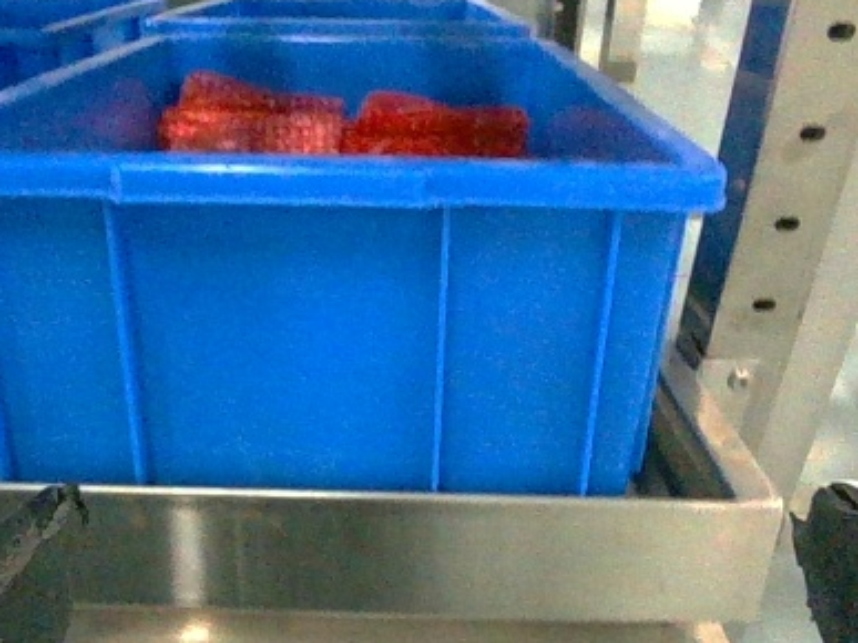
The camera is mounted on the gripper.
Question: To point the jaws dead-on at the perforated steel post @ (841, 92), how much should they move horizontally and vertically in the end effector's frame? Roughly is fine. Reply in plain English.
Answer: The alignment correction needed for the perforated steel post @ (841, 92) in the gripper's frame is 21 centimeters right and 5 centimeters down.

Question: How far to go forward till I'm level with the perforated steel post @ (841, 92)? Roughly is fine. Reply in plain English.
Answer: The forward offset of the perforated steel post @ (841, 92) from the gripper's fingertips along the tool axis is 34 centimeters.

